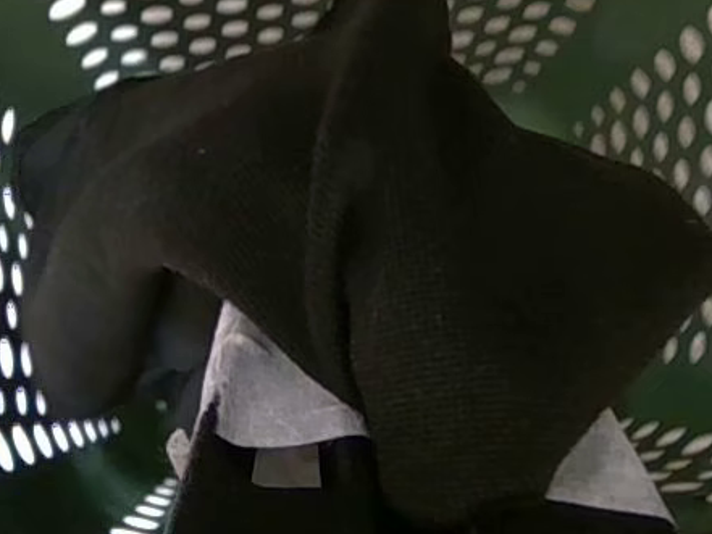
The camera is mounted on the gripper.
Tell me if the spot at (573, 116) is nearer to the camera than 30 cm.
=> No.
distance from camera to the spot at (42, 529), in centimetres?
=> About 38.8 cm.
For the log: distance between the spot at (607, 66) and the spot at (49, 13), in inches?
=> About 12.2 in.
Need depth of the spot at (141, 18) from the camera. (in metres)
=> About 0.500 m.
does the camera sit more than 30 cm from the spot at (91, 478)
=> Yes.
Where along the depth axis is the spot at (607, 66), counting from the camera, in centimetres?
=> About 59.2 cm.
